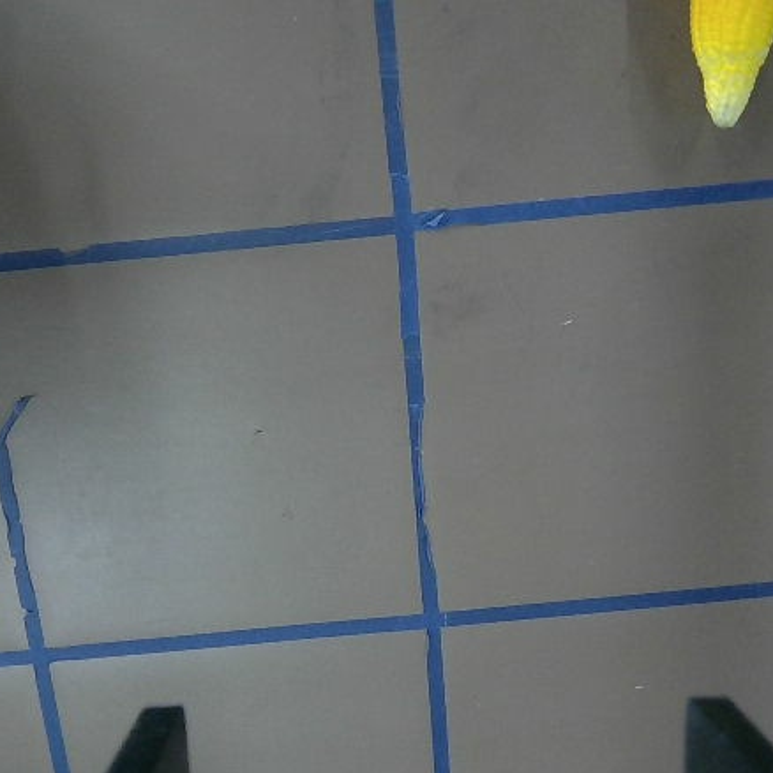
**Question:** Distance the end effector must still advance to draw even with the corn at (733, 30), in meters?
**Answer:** 0.26 meters

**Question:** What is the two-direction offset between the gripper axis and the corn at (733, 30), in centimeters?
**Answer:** right by 16 centimeters and up by 22 centimeters

